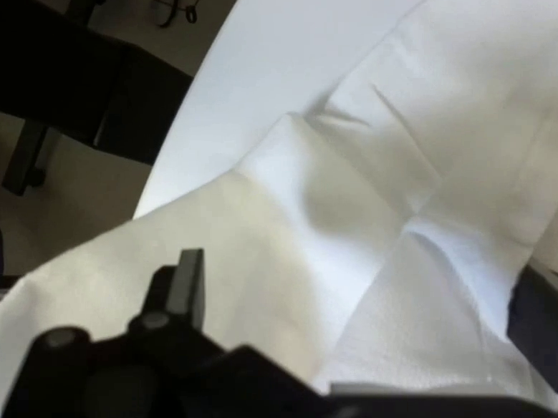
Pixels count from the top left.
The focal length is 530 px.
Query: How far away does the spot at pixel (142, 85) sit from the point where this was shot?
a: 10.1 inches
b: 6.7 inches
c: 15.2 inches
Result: c
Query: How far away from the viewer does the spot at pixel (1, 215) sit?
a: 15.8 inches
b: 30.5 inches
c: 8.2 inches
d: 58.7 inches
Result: d
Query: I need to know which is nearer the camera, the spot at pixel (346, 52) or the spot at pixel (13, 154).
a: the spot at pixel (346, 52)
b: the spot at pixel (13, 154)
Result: a
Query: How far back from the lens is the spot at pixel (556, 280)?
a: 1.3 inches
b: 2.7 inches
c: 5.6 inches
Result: c
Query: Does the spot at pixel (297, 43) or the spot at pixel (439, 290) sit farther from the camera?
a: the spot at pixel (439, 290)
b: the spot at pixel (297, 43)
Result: b
